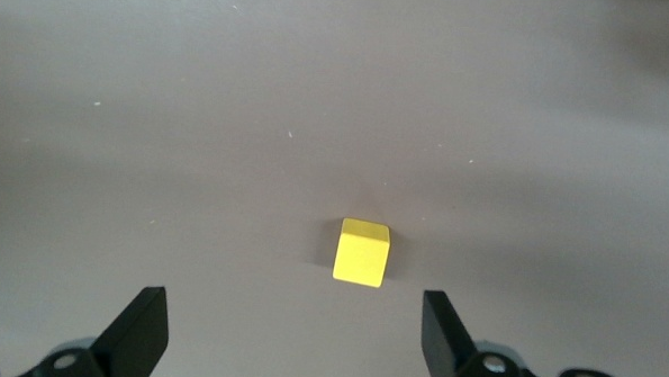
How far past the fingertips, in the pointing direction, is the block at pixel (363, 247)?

26.2 cm

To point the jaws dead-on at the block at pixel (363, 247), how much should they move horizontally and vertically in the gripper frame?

4.9 cm right, 7.5 cm down

